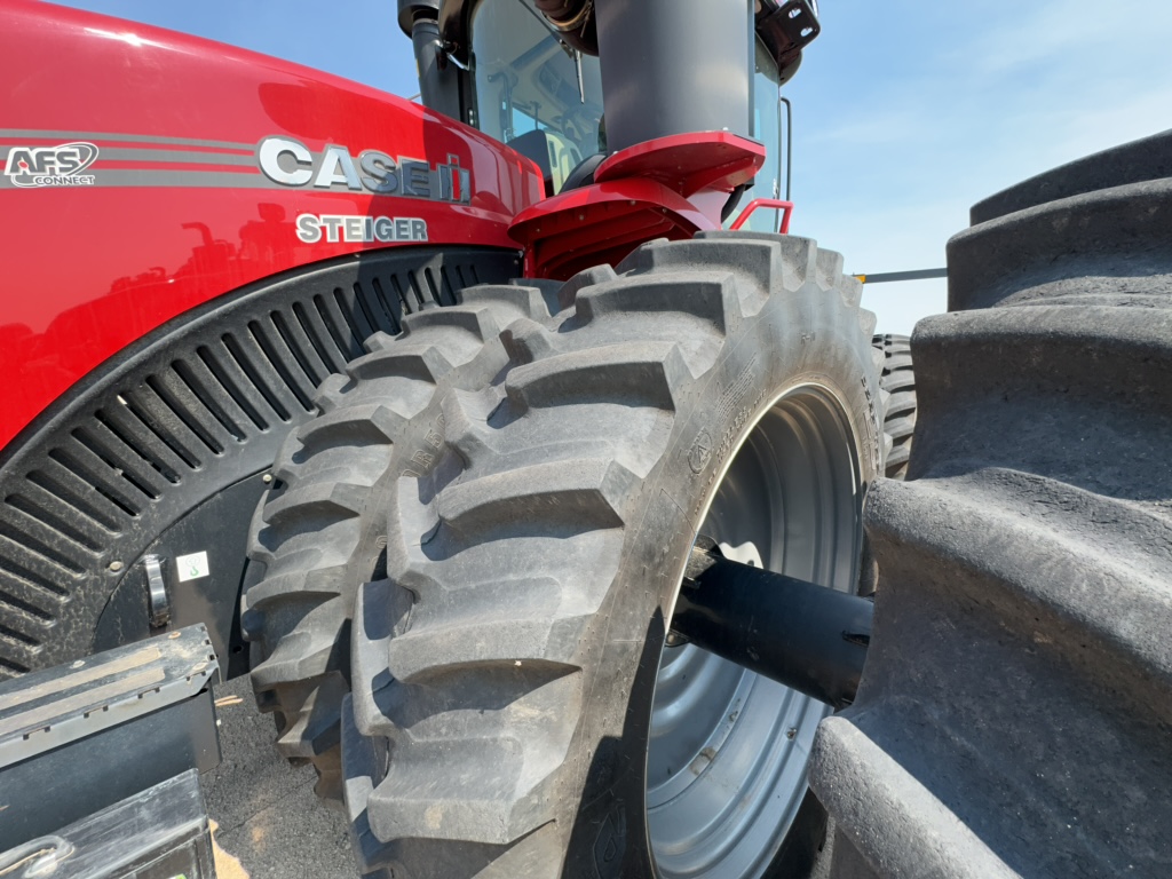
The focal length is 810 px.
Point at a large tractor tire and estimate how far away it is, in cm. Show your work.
Position in the image: (337, 499)
Edge pixels: (280, 749), (470, 288)
Apparent span = √((470 − 280)² + (749 − 288)²) = 499 px
Physical span ≈ 137.7 cm
Depth = focal length × physical span / apparent span = 810 × 137.7 / 499 = 223.5 cm
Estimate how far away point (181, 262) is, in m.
2.330
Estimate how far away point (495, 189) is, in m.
3.200
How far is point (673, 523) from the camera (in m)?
1.810
